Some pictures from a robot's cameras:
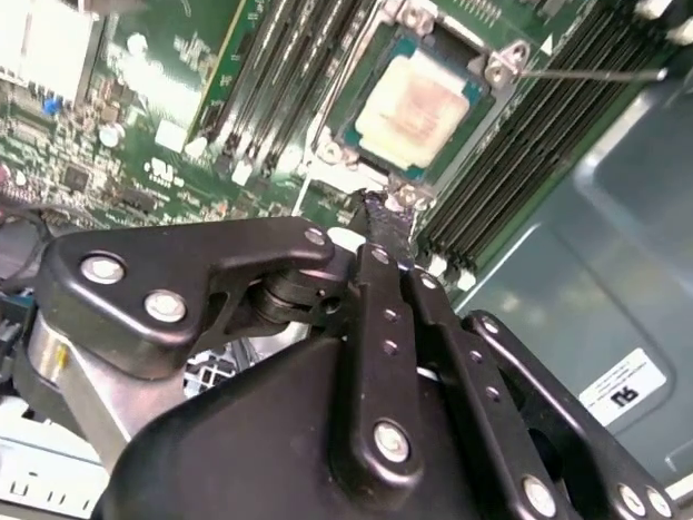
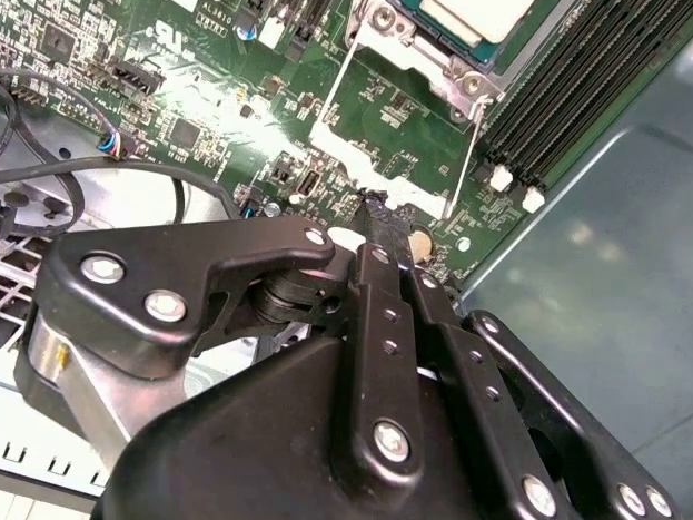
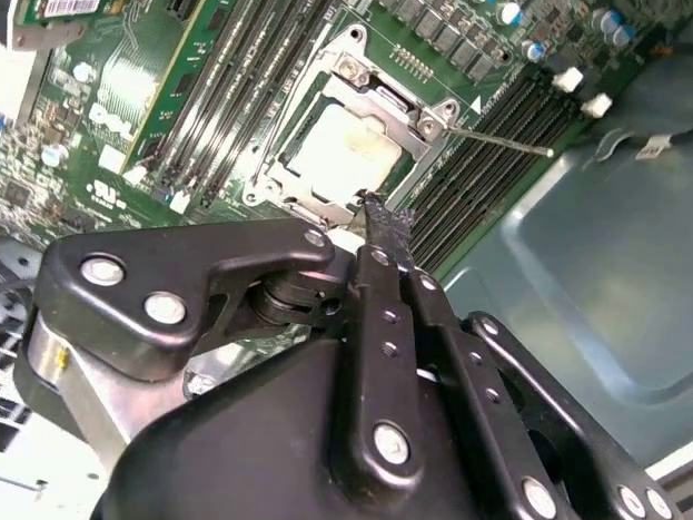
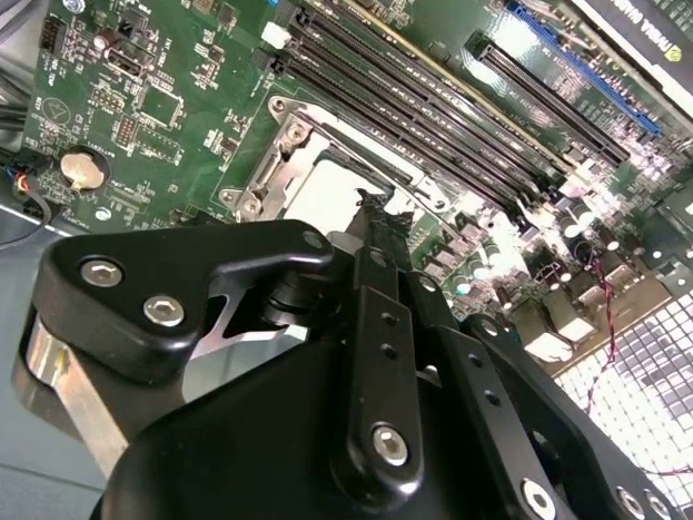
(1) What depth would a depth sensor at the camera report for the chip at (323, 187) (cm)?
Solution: 21.3 cm
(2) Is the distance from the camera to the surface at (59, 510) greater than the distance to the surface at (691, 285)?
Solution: nope
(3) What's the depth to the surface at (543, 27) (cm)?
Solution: 16.6 cm
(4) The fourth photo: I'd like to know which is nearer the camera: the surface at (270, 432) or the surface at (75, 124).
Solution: the surface at (270, 432)
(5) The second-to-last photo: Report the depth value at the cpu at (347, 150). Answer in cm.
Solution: 21.2 cm
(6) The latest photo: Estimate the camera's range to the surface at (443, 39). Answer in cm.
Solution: 18.0 cm
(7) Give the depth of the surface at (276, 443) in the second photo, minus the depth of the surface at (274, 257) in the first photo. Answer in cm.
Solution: -3.8 cm
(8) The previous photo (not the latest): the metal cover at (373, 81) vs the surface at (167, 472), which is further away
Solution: the metal cover at (373, 81)
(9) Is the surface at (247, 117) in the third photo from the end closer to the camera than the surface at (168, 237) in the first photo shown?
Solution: nope
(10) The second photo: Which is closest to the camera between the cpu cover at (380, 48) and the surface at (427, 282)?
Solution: the surface at (427, 282)
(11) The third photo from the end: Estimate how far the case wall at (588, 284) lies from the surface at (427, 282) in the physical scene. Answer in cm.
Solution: 8.5 cm
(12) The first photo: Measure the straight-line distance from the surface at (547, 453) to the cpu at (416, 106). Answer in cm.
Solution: 15.4 cm
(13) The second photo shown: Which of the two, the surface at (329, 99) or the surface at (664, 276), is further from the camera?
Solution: the surface at (329, 99)
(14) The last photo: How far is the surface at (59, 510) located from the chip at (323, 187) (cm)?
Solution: 16.3 cm
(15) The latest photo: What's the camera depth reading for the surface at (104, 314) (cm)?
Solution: 6.6 cm
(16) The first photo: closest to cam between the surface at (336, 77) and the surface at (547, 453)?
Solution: the surface at (547, 453)
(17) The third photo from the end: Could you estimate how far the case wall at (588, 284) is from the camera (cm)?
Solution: 17.6 cm
